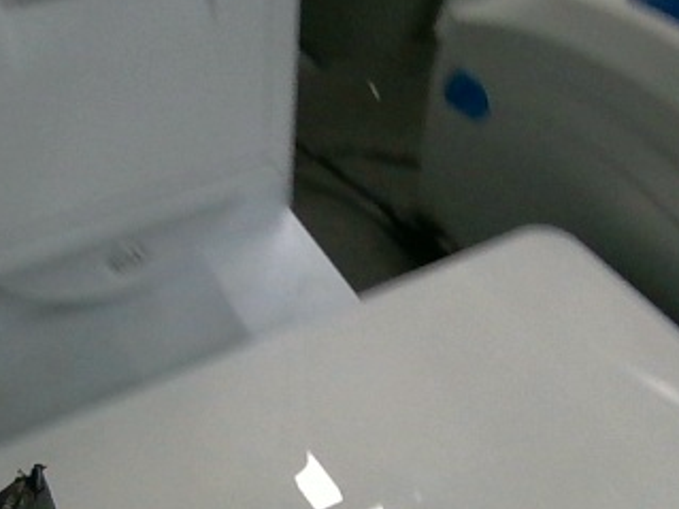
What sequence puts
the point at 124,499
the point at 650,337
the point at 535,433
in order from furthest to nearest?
1. the point at 650,337
2. the point at 535,433
3. the point at 124,499

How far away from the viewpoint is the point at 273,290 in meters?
0.431

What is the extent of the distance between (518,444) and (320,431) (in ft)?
0.242

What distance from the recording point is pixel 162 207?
0.320 meters

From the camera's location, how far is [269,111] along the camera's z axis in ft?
1.052

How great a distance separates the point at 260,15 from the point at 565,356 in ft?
0.590

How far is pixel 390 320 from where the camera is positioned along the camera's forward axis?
14.08 inches

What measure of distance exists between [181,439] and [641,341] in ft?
0.626

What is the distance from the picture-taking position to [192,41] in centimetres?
28.4

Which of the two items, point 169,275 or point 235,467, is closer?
point 235,467

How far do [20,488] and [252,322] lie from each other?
319mm

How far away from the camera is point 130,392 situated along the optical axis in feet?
1.029

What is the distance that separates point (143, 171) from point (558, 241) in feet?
0.626

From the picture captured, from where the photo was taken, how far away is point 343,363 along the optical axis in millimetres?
337

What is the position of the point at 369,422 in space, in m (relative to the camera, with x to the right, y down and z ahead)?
(0.011, 0.063, 0.317)

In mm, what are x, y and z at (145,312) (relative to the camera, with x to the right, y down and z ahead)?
(-87, 26, 381)

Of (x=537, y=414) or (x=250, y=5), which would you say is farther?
(x=537, y=414)

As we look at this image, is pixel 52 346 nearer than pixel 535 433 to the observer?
No

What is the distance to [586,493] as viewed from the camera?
11.89 inches

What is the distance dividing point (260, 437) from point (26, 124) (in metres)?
0.133

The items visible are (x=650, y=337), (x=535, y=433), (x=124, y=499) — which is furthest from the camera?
(x=650, y=337)

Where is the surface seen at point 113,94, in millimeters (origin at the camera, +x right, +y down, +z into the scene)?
(-73, -52, 279)

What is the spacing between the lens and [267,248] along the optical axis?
429 mm
